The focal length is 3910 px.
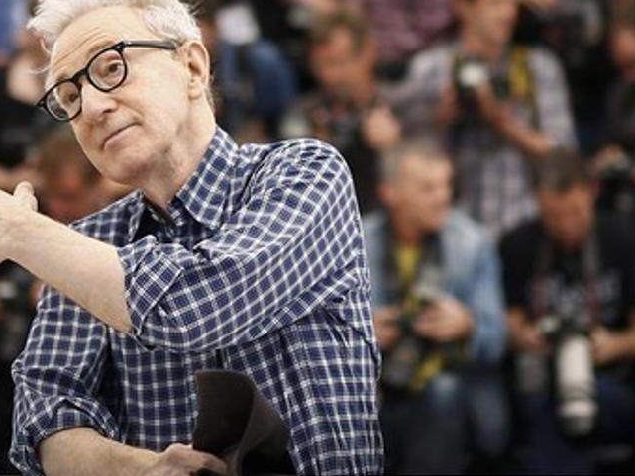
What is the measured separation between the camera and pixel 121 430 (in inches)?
182

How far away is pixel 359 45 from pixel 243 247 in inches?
252

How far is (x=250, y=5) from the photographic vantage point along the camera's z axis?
428 inches

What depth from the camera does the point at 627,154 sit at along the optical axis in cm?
1062

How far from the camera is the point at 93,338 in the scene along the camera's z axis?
4567mm

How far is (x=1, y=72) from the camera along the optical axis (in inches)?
415

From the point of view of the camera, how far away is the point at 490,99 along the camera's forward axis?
10585 mm

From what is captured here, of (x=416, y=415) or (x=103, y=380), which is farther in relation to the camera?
(x=416, y=415)

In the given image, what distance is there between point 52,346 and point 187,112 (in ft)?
1.05

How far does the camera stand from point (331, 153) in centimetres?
455

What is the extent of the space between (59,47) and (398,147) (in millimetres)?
5847

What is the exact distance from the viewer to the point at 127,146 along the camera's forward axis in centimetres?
435

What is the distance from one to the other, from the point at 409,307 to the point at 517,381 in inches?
13.6

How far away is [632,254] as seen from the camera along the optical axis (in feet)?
33.7

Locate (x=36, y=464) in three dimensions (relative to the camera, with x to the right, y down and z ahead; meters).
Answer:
(-0.31, 0.25, 4.36)

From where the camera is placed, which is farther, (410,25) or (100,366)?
(410,25)

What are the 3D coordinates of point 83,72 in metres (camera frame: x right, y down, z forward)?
(-0.26, -0.18, 4.34)

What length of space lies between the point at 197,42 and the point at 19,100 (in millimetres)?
5891

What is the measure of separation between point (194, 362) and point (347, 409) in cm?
19

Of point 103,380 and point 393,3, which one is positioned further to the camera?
point 393,3

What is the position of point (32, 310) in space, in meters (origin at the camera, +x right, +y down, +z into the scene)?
(-0.73, 0.19, 10.00)
